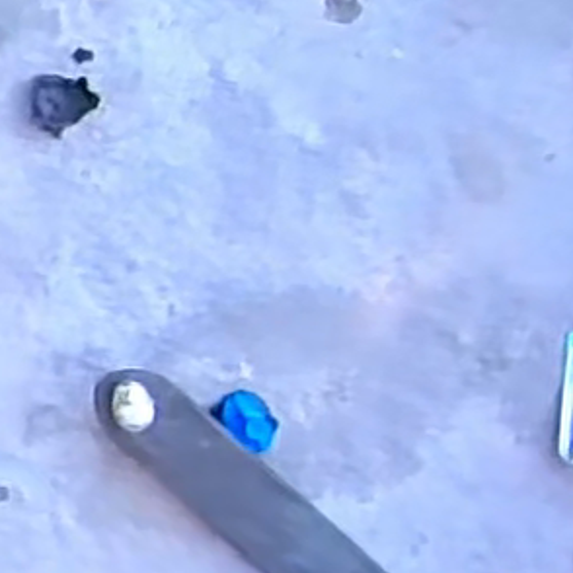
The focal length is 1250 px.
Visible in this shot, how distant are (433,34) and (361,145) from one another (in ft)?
0.27

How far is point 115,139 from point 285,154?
0.340 ft

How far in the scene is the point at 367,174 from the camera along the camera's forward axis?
770mm

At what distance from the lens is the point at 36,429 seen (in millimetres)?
753

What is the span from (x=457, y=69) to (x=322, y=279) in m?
0.15

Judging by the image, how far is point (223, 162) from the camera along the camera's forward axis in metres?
0.75

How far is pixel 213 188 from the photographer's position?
753mm

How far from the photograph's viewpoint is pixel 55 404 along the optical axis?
0.75 metres

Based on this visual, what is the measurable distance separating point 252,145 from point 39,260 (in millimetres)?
145

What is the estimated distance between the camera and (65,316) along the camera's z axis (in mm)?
749

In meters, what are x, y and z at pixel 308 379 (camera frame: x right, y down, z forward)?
(0.013, 0.056, 0.772)

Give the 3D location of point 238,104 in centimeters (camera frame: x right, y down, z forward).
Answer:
(-2.9, -11.0, 75.1)

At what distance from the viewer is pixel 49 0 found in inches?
28.70

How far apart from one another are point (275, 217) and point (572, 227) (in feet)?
0.63

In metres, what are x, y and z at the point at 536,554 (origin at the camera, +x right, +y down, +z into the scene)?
(0.153, 0.164, 0.793)

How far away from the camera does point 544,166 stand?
0.78 m

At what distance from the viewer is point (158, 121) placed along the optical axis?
743 millimetres

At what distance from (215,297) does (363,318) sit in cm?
9.1
